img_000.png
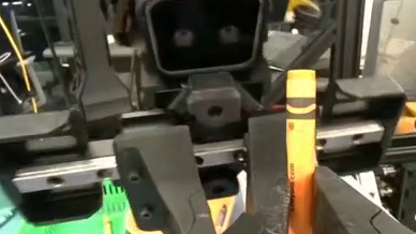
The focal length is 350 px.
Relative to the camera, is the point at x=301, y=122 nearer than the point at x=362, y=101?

Yes.

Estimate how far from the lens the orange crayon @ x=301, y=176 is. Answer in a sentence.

The distance between the lens and the orange crayon @ x=301, y=176 is 0.096 m.

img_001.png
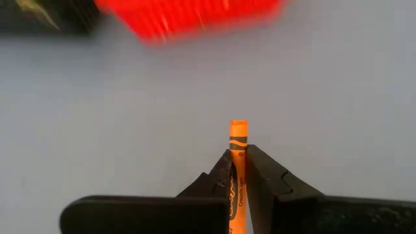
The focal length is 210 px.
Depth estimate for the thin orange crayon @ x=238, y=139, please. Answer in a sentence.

The camera is separated from the thin orange crayon @ x=238, y=139 by 0.102 m.

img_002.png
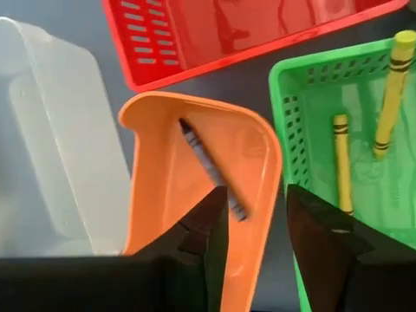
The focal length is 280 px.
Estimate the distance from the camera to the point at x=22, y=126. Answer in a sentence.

The point at x=22, y=126 has a depth from the camera of 0.283 m.

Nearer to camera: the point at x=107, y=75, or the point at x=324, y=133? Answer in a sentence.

Between the point at x=107, y=75 and the point at x=324, y=133, the lens is nearest to the point at x=324, y=133.

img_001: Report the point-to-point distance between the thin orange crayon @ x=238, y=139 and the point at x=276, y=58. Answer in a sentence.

The vector from the thin orange crayon @ x=238, y=139 to the point at x=276, y=58 has a length of 0.102 m.

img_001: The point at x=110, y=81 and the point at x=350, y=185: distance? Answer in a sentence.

The point at x=110, y=81 and the point at x=350, y=185 are 0.197 m apart.

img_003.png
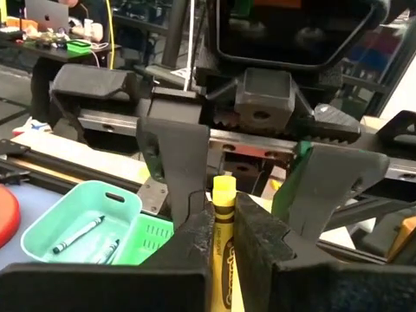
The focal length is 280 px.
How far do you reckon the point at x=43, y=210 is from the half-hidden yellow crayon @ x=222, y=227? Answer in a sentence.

The actual distance between the point at x=43, y=210 and the half-hidden yellow crayon @ x=222, y=227 is close to 0.429 m.

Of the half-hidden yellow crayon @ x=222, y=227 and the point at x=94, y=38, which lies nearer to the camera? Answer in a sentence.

Out of the half-hidden yellow crayon @ x=222, y=227 and the point at x=94, y=38, closest to the camera is the half-hidden yellow crayon @ x=222, y=227.

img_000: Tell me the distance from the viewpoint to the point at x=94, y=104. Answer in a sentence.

Seen from the camera, the point at x=94, y=104 lies at a depth of 0.488 m.

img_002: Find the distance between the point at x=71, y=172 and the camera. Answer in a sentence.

In camera coordinates, the point at x=71, y=172 has a depth of 0.189 m.

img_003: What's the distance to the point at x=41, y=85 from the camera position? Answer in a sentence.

The distance from the camera to the point at x=41, y=85 is 2.084 m.

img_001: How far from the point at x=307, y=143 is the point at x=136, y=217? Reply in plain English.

Straight-line distance, the point at x=136, y=217 to the point at x=307, y=143: 0.135 m.

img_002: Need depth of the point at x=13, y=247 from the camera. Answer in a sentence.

By my estimate, the point at x=13, y=247 is 0.267 m from the camera.

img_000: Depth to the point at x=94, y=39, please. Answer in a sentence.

Measured from the camera, the point at x=94, y=39 is 0.475 m away.

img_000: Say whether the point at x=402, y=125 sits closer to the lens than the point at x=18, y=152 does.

No.

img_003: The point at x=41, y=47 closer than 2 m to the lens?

Yes.

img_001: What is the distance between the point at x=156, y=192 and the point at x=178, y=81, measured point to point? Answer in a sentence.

In the real scene, the point at x=156, y=192 and the point at x=178, y=81 are separated by 0.089 m, point to point.

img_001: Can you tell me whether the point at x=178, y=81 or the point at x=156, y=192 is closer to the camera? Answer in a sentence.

Depth-wise, of the point at x=178, y=81 and the point at x=156, y=192, the nearer is the point at x=156, y=192.

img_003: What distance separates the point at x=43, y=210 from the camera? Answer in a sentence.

Looking through the camera, the point at x=43, y=210 is about 0.425 m away.

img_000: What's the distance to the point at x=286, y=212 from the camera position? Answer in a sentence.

The point at x=286, y=212 sits 0.073 m from the camera.

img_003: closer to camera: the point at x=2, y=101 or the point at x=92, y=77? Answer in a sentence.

Between the point at x=2, y=101 and the point at x=92, y=77, the one closer to the camera is the point at x=92, y=77.

